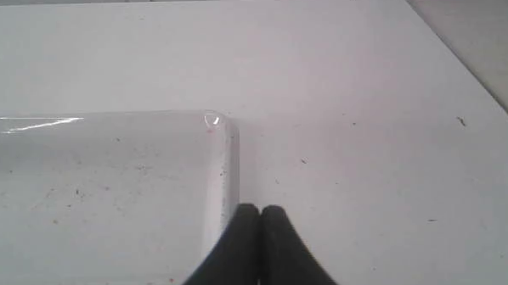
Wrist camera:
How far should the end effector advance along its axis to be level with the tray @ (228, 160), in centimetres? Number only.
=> 23.3
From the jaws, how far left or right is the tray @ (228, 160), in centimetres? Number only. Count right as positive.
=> -2.4
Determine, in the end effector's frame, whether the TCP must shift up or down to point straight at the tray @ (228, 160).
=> down
